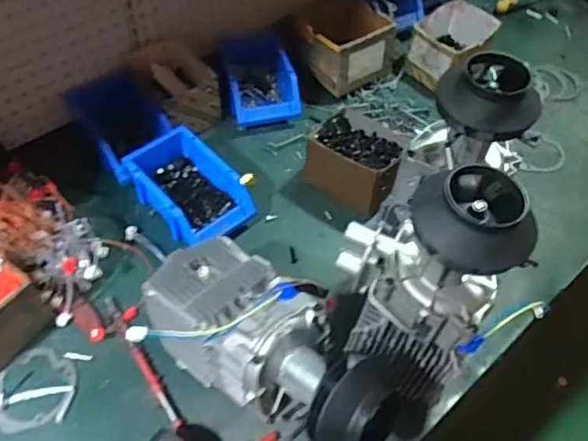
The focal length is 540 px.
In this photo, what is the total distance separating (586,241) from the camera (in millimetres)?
866

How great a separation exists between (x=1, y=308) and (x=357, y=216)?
1.655ft

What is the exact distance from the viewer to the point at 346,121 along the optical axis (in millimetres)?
885

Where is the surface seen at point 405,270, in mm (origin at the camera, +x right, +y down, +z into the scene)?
(111, 50, 537)

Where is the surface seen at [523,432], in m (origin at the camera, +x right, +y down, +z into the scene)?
(0.661, 0.613, 1.566)

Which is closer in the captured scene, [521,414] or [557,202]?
[557,202]

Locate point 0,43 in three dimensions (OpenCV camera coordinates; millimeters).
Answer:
(-423, -254, 764)

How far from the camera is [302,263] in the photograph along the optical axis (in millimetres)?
793

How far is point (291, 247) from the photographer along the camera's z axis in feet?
2.652

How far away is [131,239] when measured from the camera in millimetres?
796

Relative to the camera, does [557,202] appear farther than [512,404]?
No

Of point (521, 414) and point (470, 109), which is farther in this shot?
point (521, 414)

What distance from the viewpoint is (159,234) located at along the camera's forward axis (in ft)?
2.669

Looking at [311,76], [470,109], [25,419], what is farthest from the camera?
[311,76]

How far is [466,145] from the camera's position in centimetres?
60.5

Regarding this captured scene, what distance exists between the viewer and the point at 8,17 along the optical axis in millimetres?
753

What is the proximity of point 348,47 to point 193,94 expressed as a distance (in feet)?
0.913

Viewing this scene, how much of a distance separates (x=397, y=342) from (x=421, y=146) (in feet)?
0.752

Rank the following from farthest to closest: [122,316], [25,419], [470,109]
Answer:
[122,316] → [25,419] → [470,109]

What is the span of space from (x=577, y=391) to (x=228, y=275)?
1366mm

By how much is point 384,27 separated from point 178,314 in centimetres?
65.4

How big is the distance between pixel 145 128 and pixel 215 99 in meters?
0.130

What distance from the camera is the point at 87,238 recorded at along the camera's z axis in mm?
759
